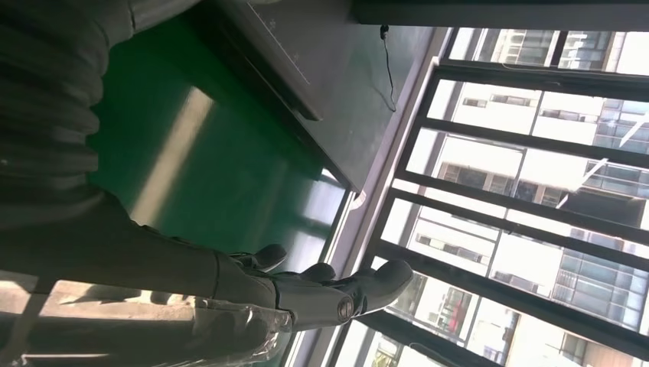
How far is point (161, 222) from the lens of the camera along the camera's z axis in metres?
0.359

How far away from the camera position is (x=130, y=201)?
0.320 m
